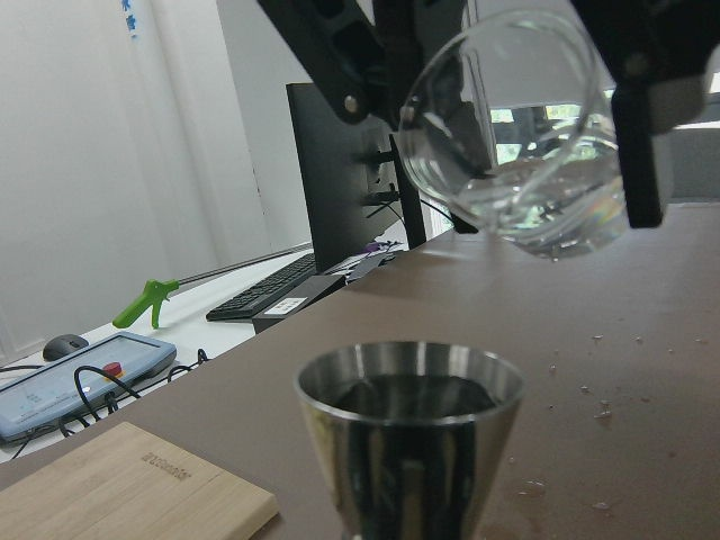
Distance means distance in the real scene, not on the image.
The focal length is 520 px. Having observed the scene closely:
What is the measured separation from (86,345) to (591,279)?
98.8cm

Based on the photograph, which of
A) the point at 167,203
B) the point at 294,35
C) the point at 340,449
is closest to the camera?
the point at 340,449

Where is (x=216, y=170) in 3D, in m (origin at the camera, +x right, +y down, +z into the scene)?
(-0.667, -0.475, 2.424)

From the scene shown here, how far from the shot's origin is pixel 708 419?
1.381ft

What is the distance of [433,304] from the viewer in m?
0.767

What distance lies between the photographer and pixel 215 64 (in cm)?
222.5

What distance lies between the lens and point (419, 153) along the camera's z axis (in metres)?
0.140

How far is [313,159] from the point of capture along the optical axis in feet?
2.871

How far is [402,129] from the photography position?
0.144 m

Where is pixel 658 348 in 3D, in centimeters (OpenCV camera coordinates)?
(30.7, 7.8, 53.9)

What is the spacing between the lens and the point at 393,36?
5.53 inches

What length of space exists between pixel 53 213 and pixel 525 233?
2605 millimetres

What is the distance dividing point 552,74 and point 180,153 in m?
2.533

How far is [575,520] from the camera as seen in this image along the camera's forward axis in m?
0.348

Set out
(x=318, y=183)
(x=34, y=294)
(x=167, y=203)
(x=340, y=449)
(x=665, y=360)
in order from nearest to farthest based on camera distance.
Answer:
1. (x=340, y=449)
2. (x=665, y=360)
3. (x=318, y=183)
4. (x=34, y=294)
5. (x=167, y=203)

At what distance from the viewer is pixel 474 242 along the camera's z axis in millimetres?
1050

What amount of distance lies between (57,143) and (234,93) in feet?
2.739

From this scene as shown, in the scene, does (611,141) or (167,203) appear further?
(167,203)

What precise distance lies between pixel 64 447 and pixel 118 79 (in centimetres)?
242.3

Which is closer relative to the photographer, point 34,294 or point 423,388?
point 423,388

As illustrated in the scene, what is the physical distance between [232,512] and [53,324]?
232.8 cm

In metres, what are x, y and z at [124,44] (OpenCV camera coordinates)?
(-1.106, -1.070, 2.443)

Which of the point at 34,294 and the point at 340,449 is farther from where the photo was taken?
the point at 34,294
